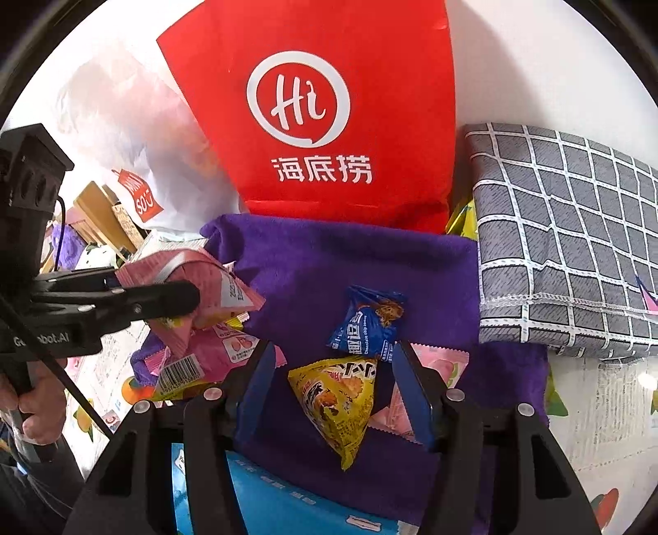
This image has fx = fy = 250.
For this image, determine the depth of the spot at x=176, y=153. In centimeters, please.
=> 22.5
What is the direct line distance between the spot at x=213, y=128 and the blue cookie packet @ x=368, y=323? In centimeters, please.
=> 22.7
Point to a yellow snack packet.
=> x=341, y=403
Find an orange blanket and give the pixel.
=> not in the image
